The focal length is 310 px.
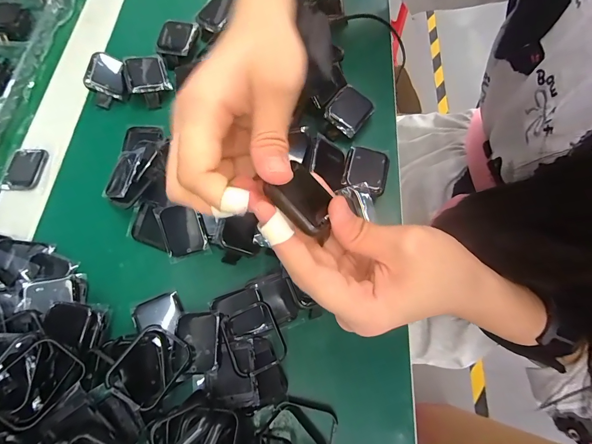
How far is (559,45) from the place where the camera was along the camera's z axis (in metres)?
0.201

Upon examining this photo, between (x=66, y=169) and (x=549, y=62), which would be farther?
(x=66, y=169)

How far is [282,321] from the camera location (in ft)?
0.759

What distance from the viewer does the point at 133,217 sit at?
0.252 meters

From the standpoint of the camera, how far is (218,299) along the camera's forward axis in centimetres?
23.3

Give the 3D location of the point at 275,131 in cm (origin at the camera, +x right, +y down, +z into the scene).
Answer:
(-1.0, -4.6, 16.0)

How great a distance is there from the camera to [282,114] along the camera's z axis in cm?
16.0

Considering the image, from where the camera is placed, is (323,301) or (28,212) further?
(28,212)

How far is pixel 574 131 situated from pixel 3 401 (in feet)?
1.237

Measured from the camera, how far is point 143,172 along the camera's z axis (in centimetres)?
25.6

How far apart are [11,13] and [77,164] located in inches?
7.87

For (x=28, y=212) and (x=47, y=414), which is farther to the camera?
(x=28, y=212)

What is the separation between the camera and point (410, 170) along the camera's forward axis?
0.426m

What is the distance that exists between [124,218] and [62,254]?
0.051m

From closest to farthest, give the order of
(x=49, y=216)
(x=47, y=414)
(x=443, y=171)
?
1. (x=47, y=414)
2. (x=49, y=216)
3. (x=443, y=171)

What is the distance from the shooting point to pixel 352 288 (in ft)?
0.509

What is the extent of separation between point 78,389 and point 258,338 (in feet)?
0.360

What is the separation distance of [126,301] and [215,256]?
7.1cm

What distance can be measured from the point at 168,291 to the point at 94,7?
0.338m

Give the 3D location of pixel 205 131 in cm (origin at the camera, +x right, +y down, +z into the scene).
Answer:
(-4.3, -4.3, 14.8)

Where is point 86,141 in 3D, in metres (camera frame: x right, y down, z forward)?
(-0.192, -0.074, 0.286)

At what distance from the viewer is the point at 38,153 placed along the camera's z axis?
10.85 inches

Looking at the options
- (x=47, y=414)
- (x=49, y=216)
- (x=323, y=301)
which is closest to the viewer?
(x=323, y=301)
